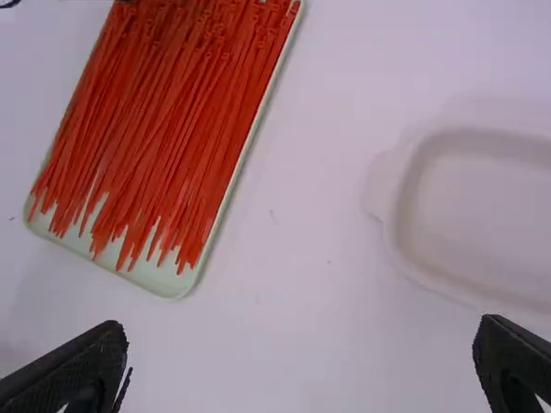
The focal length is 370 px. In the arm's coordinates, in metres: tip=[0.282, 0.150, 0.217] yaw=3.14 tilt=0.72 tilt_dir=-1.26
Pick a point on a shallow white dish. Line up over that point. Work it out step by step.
Shallow white dish: pixel (503, 219)
Going straight down, the gripper lands at: (377, 302)
Error right in the image ≈ 0.113 m
Error up in the image ≈ 0.068 m
Image right, in the arm's axes = (cos(yaw), sin(yaw)) = (cos(3.14), sin(3.14)) = (-1.000, 0.002)
Image up, in the arm's axes = (-sin(yaw), cos(yaw)) = (-0.002, -1.000)
Move = error right × image right + error up × image up = 0.113 × (-1.000, 0.002) + 0.068 × (-0.002, -1.000) = (-0.113, -0.068) m
Target = tip + move = (0.282, 0.150) + (-0.113, -0.068) = (0.169, 0.082) m
Length of the move = √((-0.113)² + (-0.068)²) = 0.132 m
Lined up to begin with (within 0.02 m)? 0.132 ≥ 0.02, so no
